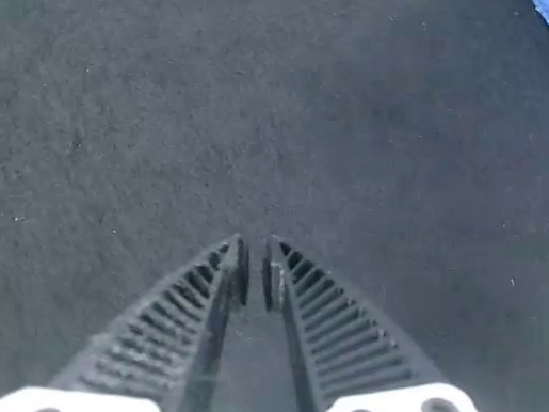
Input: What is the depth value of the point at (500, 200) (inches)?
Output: Roughly 9.4 inches.
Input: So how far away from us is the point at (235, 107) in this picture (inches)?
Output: I'd estimate 9.2 inches.
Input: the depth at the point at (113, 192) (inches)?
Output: The point at (113, 192) sits about 9.1 inches away.
